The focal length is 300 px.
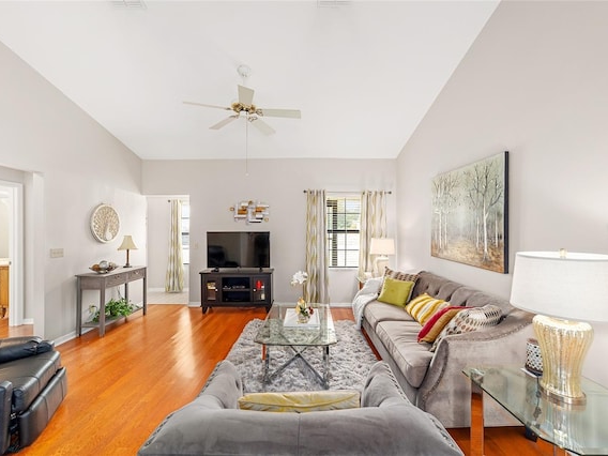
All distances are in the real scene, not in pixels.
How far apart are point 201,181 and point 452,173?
429 cm

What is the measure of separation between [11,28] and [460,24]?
4425 mm

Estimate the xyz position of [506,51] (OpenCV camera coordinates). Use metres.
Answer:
(1.78, -1.54, 2.60)

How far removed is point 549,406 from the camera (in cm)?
148

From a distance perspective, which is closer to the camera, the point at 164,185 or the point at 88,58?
the point at 88,58

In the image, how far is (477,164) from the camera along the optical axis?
2996mm

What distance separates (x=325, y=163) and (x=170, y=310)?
3906 mm

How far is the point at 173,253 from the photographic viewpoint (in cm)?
694

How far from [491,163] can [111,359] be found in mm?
4480

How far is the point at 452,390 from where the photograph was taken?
2087mm

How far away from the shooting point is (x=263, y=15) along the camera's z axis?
2772 mm

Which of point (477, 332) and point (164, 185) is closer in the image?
point (477, 332)

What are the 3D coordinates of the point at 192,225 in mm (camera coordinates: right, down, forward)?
(-2123, -50, 5614)

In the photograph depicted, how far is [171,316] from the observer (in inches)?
196

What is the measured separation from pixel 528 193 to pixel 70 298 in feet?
17.7

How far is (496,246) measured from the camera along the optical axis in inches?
108

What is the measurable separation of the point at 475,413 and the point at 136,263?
18.3ft

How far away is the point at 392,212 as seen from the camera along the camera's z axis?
18.3 ft

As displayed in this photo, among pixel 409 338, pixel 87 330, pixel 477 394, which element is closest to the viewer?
pixel 477 394

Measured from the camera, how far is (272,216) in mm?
5588

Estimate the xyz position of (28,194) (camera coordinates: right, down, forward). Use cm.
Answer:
(-389, -47, 416)

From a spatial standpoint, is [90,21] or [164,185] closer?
[90,21]

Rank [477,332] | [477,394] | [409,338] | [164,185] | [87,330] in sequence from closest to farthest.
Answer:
[477,394]
[477,332]
[409,338]
[87,330]
[164,185]
